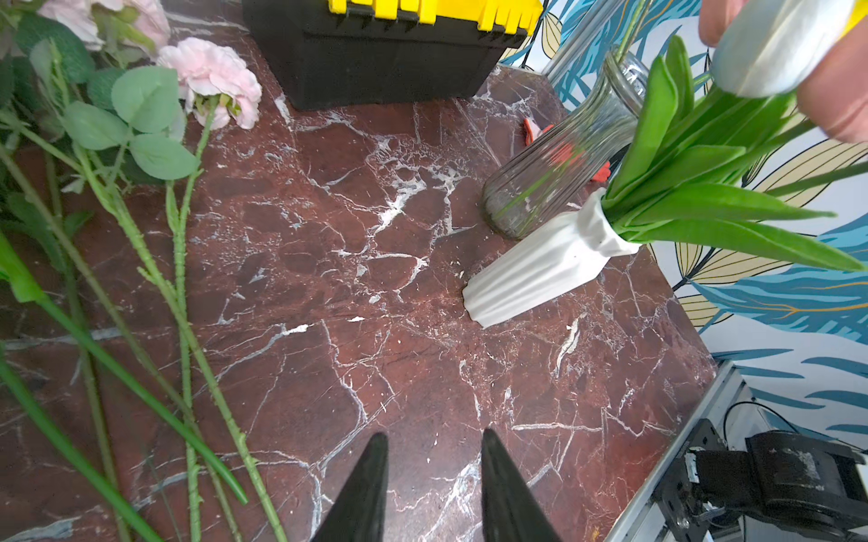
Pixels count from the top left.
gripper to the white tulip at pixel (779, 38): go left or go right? Right for the white tulip at pixel (779, 38).
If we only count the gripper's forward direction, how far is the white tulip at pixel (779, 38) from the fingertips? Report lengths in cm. Close to 7.1 centimeters.
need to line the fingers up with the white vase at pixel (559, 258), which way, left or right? It's right for the white vase at pixel (559, 258).
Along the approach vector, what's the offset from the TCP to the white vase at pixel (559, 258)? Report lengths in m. About 0.163 meters.
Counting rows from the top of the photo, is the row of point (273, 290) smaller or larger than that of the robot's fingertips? The row number is smaller for point (273, 290).
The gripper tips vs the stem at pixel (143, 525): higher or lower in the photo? In the photo, the gripper tips appear higher than the stem at pixel (143, 525).
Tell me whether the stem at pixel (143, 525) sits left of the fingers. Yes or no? Yes.
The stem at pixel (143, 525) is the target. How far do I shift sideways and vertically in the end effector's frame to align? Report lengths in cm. It's 17.4 centimeters to the left and 12.2 centimeters down in the gripper's frame.
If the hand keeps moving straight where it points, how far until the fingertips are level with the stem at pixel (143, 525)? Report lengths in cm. It's 3.5 centimeters.
